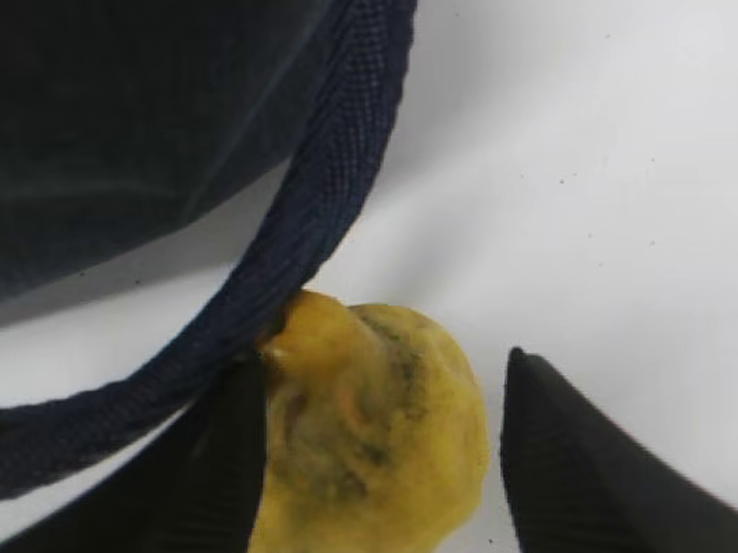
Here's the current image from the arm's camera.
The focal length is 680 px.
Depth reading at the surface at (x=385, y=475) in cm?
About 12.6 centimeters.

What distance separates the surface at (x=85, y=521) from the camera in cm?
About 7.3 centimeters.

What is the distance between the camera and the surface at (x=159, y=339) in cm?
About 21.0 centimeters.

